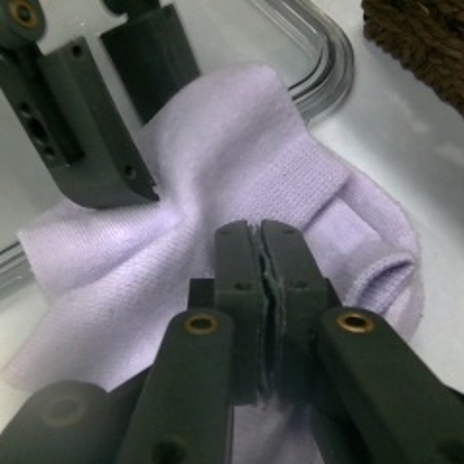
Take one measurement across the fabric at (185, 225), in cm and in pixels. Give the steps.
True size ~ 8.2 cm
Endpoints: (28, 253), (382, 191)
Size in pixels = sqrt((382 - 28)**2 + (253 - 191)**2) = 359 px
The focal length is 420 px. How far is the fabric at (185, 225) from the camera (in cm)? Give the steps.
Depth = focal length * true size / size in pixels = 420 * 8.2 / 359 = 9.6 cm
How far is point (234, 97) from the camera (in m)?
0.097
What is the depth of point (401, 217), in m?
0.095
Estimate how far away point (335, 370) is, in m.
0.057
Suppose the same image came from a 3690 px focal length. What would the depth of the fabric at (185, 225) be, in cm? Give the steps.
Depth = focal length * true size / size in pixels = 3690 * 8.2 / 359 = 84.3 cm
